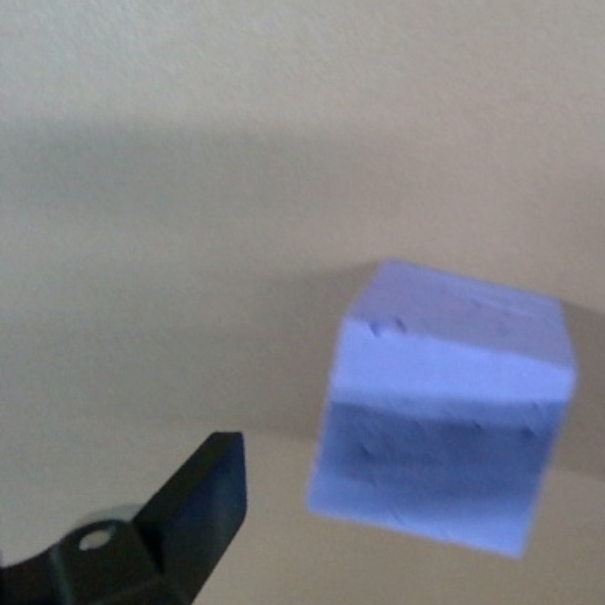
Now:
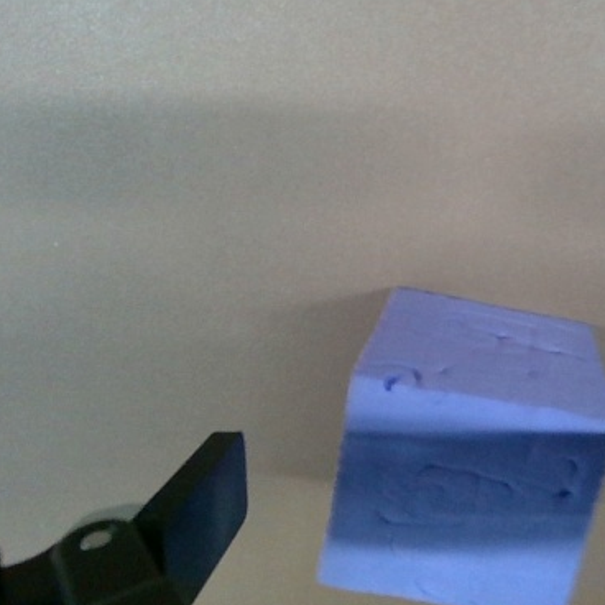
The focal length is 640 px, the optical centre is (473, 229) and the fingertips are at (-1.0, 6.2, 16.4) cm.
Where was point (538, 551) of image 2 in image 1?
[502, 486]
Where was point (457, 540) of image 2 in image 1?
[431, 474]
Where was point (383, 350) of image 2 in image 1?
[372, 303]
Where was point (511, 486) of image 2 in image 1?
[480, 425]
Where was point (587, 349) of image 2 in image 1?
[554, 316]
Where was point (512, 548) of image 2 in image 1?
[479, 482]
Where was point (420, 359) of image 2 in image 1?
[404, 311]
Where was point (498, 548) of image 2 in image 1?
[467, 482]
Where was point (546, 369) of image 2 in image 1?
[516, 327]
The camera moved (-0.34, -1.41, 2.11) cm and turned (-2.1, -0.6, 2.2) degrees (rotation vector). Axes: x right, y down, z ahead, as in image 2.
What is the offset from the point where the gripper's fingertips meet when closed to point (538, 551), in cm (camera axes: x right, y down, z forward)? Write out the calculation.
Same point in image 1: (502, 486)
Lens distortion: small
Corrected for the turn = (502, 486) rotated by (2.1, 0.6, -2.2) degrees = (518, 458)
Disparity in y = 458 - 551 = -93 px
Pixels from centre = 458 - 229 = 229 px
Depth = (focal length * move down - pixels from centre * move ahead) / disparity = (640 * (-1.41) - 229 * 2.11) / (-93) = (-902.4 - 483.19) / (-93) = -1385.59 / (-93) = 14.9 cm
Right of the camera = (x - centre x) * depth / focal length = (538 - 473) * 14.9 / 640 = 1.5 cm
Down from the camera = (y - centre y) * depth / focal length = (551 - 229) * 14.9 / 640 = 7.5 cm
Offset = (right, down, depth) - fingertips = (1.5, 7.5, 14.9) - (-1.0, 6.2, 16.4) = (2.5, 1.3, -1.5) cm
Between the fingers? maybe
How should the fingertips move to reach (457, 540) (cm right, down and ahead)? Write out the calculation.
Same point in image 1: (431, 474)
Lens distortion: small
Corrected for the turn = (431, 474) rotated by (2.1, 0.6, -2.2) degrees = (447, 449)
Disparity in y = 449 - 540 = -91 px
Pixels from centre = 449 - 229 = 220 px
Depth = (focal length * move down - pixels from centre * move ahead) / disparity = (640 * (-1.41) - 220 * 2.11) / (-91) = (-902.4 - 464.2) / (-91) = -1366.6 / (-91) = 15.0 cm
Right of the camera = (x - centre x) * depth / focal length = (457 - 473) * 15.0 / 640 = -0.4 cm
Down from the camera = (y - centre y) * depth / focal length = (540 - 229) * 15.0 / 640 = 7.3 cm
Offset = (right, down, depth) - fingertips = (-0.4, 7.3, 15.0) - (-1.0, 6.2, 16.4) = (0.6, 1.1, -1.4) cm
Between the fingers? maybe
